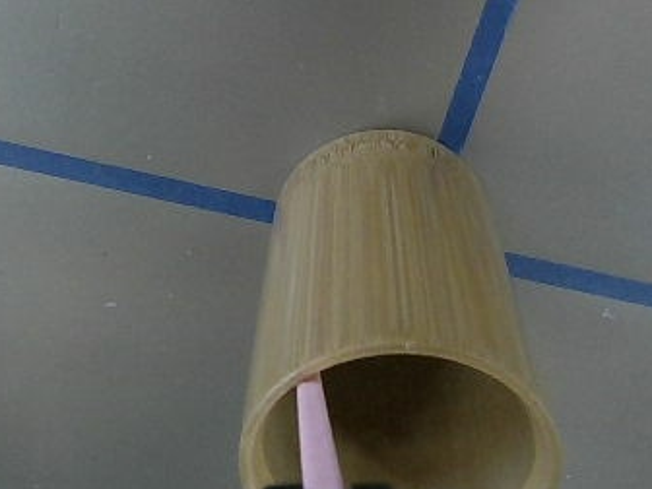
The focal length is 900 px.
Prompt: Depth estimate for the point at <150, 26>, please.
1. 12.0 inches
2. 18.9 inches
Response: 1.

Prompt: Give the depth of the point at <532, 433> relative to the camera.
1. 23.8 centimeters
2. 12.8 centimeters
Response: 1.

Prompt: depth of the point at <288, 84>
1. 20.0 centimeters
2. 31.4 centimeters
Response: 2.

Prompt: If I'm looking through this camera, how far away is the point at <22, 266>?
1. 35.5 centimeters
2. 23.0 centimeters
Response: 1.

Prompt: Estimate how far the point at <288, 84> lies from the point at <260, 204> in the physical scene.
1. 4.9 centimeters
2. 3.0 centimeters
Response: 1.

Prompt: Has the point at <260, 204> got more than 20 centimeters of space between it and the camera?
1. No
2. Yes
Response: 2.

